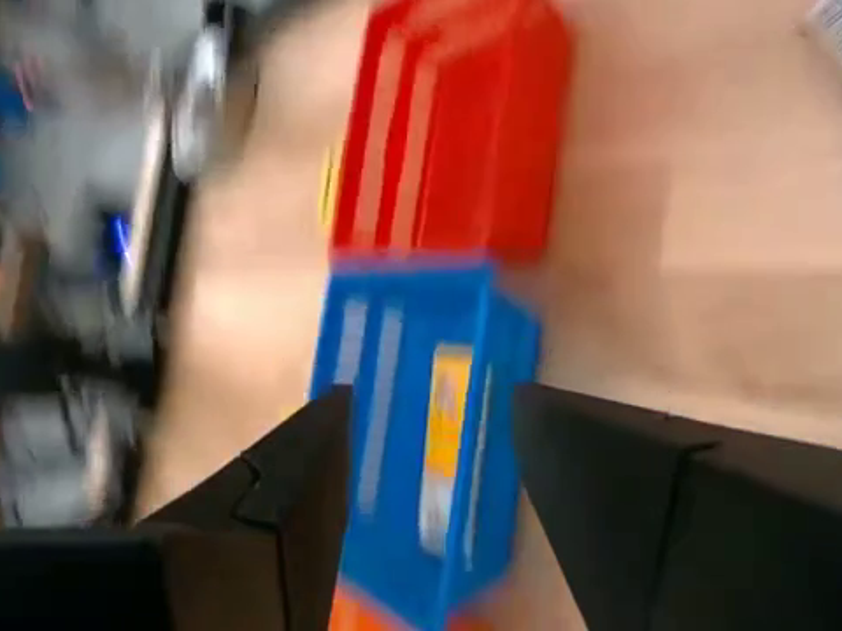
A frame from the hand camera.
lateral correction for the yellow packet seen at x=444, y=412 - right
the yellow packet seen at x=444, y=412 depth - 0.278 m
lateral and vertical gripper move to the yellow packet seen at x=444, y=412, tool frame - right 0.018 m, then down 0.087 m
